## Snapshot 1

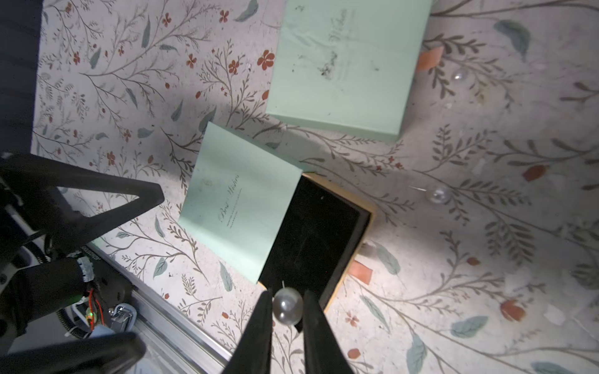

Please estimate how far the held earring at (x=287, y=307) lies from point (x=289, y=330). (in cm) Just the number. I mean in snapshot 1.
13.2
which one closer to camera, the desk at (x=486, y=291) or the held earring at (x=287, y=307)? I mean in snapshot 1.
held earring
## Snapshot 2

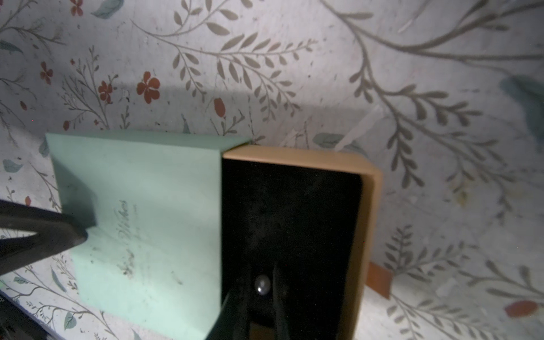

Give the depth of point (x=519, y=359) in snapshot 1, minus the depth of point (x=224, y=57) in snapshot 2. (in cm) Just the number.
4.2
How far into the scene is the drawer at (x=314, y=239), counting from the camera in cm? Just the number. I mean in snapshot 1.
14.3
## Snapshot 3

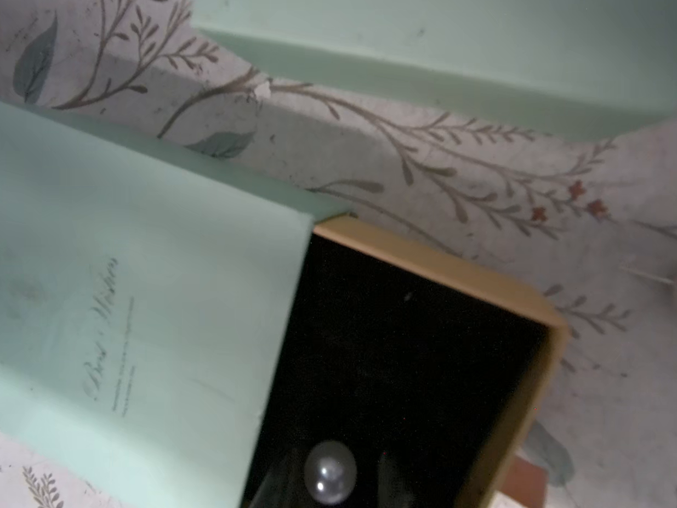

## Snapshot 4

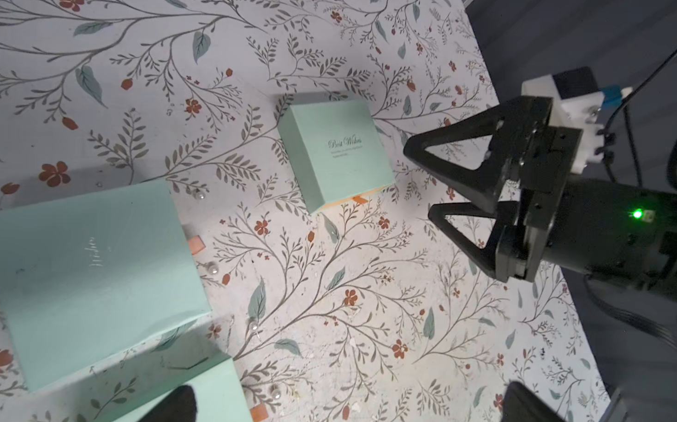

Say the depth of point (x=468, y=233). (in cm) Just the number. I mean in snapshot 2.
8.0
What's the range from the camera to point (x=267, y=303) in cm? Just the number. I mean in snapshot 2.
6.9
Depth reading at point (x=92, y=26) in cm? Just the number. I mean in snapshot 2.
11.7
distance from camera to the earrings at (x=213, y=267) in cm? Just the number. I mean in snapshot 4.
24.6
